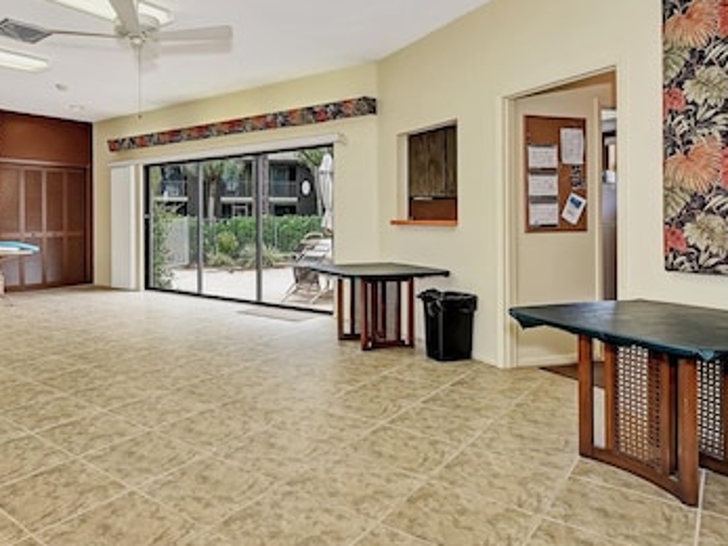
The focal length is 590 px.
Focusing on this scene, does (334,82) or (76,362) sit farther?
(334,82)

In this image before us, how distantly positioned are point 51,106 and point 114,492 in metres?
7.10

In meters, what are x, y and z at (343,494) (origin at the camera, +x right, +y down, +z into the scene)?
(-0.12, 0.93, 2.65)

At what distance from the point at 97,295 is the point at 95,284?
117 cm

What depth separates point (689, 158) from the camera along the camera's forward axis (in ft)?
11.0

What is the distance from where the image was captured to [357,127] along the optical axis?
624cm

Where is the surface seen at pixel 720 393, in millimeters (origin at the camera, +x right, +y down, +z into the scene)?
(1555, 518, 3122)

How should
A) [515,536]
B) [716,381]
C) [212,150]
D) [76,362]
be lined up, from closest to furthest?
[515,536] → [716,381] → [76,362] → [212,150]

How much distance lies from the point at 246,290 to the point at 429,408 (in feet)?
15.2

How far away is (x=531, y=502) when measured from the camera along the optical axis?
2725 millimetres

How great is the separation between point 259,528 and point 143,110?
755 cm

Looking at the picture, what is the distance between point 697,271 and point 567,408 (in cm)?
113

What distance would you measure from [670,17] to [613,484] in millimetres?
2371

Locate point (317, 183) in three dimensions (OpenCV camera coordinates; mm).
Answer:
(-609, -1111, 7174)

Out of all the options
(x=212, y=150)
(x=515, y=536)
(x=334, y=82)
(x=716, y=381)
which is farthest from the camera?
(x=212, y=150)

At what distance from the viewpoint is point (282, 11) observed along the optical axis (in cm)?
445

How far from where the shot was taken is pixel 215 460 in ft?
9.45

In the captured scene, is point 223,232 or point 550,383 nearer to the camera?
point 550,383

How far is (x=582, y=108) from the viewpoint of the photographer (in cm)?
517

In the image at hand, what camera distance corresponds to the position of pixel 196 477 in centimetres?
269

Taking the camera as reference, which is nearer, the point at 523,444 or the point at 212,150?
the point at 523,444

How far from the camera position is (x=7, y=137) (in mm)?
8034

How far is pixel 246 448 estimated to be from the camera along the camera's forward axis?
3.06 meters
